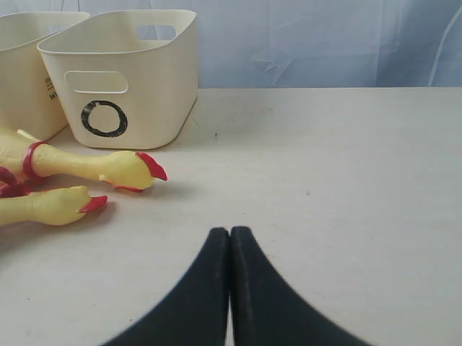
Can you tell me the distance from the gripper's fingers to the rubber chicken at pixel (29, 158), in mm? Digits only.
373
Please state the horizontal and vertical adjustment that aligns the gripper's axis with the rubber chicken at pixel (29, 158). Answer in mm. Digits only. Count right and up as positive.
[-227, -72]
